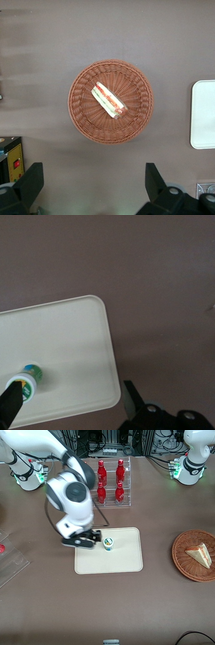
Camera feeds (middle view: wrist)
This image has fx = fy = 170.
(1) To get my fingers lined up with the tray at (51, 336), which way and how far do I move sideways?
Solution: 6.7 centimeters to the left to line up with the tray at (51, 336).
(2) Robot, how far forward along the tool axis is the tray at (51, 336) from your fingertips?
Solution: Still 24.5 centimeters.
